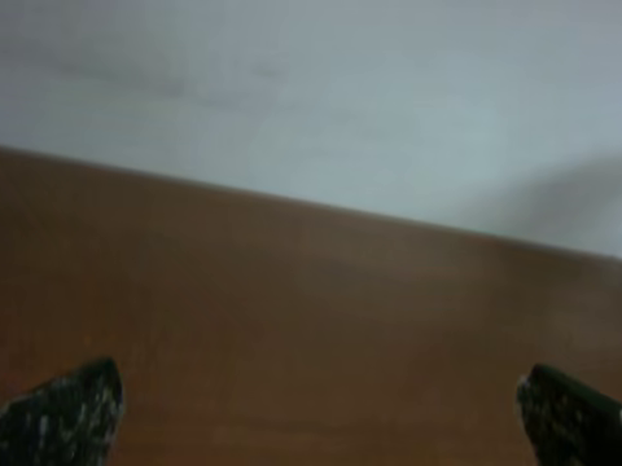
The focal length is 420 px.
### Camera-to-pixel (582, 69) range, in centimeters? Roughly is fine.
Estimated at 54 centimetres.

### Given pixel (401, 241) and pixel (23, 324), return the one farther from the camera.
It's pixel (401, 241).

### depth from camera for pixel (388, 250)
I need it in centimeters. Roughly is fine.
Close to 55 centimetres.

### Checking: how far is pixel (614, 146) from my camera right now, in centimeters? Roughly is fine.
Approximately 59 centimetres.

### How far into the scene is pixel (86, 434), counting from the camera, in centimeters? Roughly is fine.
It's 8 centimetres away.

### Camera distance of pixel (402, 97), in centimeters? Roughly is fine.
57 centimetres or so.

